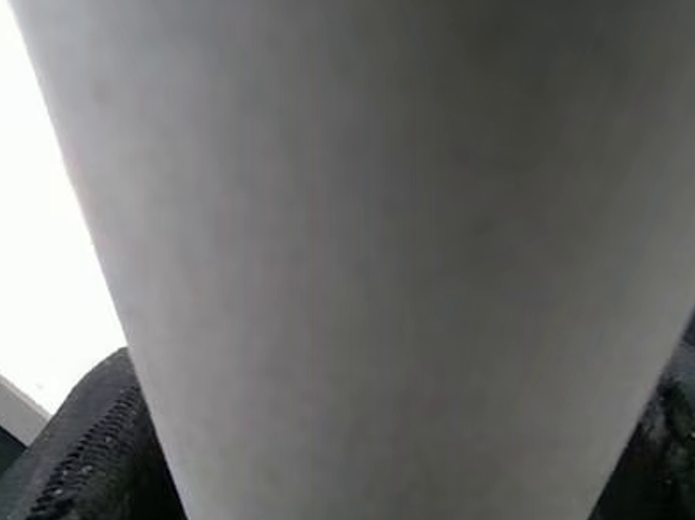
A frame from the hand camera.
[request] How far back from the lens is the surface at column 145, row 127? (Unit: inches)
[reply] That's 1.7 in.
[request] Tell me how far into the scene the surface at column 112, row 434 sits, measured from the camera. (Unit: inches)
[reply] It's about 2.6 in away.
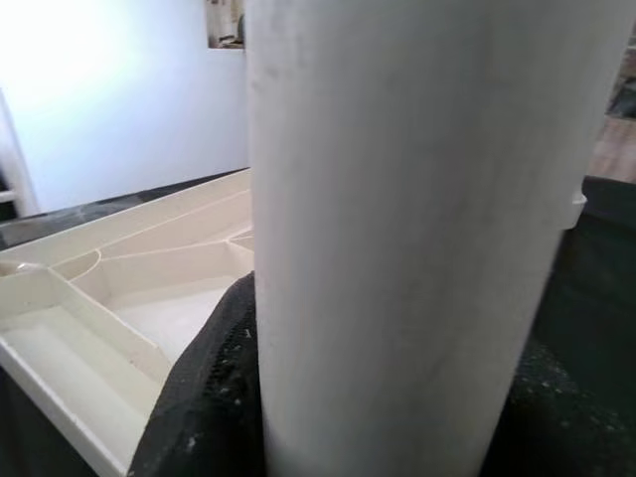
[request] How far back from the lens is the surface at column 512, row 257? (Unit: inches)
[reply] That's 2.0 in.
[request] Tell me how far into the scene the surface at column 477, row 160 sits, measured from the camera. (Unit: inches)
[reply] It's about 1.7 in away.
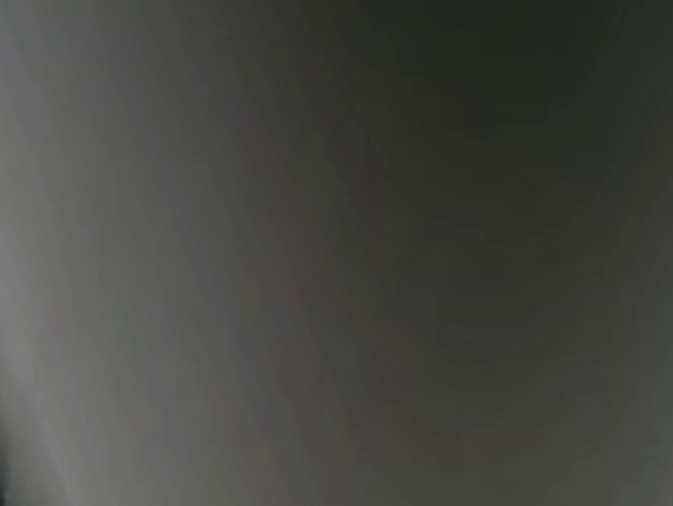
[request] How far back from the lens is the surface at column 156, row 141? (Unit: inches)
[reply] That's 1.6 in.
[request] Tell me how far into the scene the surface at column 272, row 208 sits, measured from the camera. (Unit: inches)
[reply] It's about 1.7 in away.
